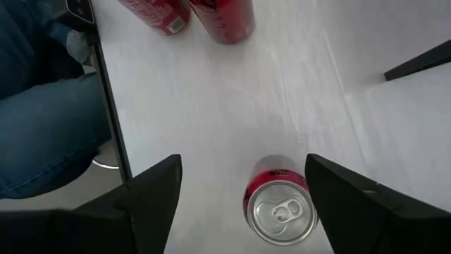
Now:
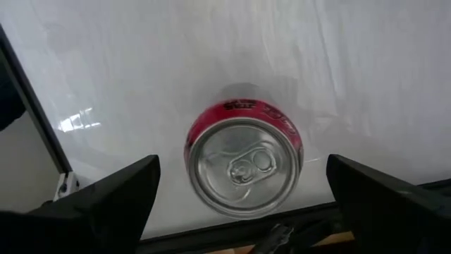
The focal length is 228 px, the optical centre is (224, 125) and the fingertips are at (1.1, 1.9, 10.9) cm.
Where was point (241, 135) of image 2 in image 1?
[281, 191]
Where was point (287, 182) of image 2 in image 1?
[310, 223]
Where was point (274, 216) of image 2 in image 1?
out of view
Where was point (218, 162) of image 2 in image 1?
[266, 207]
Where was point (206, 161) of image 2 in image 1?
[258, 206]
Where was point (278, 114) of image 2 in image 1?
[303, 179]
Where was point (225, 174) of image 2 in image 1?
[270, 215]
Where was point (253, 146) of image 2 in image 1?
[288, 198]
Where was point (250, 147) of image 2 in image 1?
[286, 198]
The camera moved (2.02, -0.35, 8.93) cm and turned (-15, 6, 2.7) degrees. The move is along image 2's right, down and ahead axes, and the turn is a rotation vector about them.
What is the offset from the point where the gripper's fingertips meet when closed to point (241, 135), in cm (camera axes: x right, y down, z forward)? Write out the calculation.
Same point in image 1: (281, 191)
Lens distortion: small
Corrected for the turn = (281, 191) rotated by (15, -6, -2.7) degrees = (256, 127)
Parallax in x = 256 - 241 = 15 px
Pixels from centre = 256 - 224 = 32 px
Depth = (focal length * move right - pixels from centre * move ahead) / parallax = (228 * 2.02 - 32 * 8.93) / 15 = (460.56 - 285.76) / 15 = 174.8 / 15 = 11.7 cm
Right of the camera = (x - centre x) * depth / focal length = (241 - 224) * 11.7 / 228 = 0.9 cm
Down from the camera = (y - centre y) * depth / focal length = (135 - 125) * 11.7 / 228 = 0.5 cm
Offset = (right, down, depth) - fingertips = (0.9, 0.5, 11.7) - (1.1, 1.9, 10.9) = (-0.2, -1.4, 0.8) cm
Would the fingertips close on that exact spot? maybe
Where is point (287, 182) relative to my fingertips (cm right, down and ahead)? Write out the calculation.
Same point in image 1: (310, 223)
Lens distortion: small
Corrected for the turn = (310, 223) rotated by (15, -6, -2.7) degrees = (281, 153)
Parallax in y = 153 - 182 = -29 px
Pixels from centre = 153 - 125 = 28 px
Depth = (focal length * move down - pixels from centre * move ahead) / parallax = (228 * (-0.35) - 28 * 8.93) / (-29) = (-79.8 - 250.04) / (-29) = -329.84 / (-29) = 11.4 cm
Right of the camera = (x - centre x) * depth / focal length = (287 - 224) * 11.4 / 228 = 3.2 cm
Down from the camera = (y - centre y) * depth / focal length = (182 - 125) * 11.4 / 228 = 2.9 cm
Offset = (right, down, depth) - fingertips = (3.2, 2.9, 11.4) - (1.1, 1.9, 10.9) = (2.1, 1.0, 0.5) cm
Would the fingertips close on that exact spot? maybe
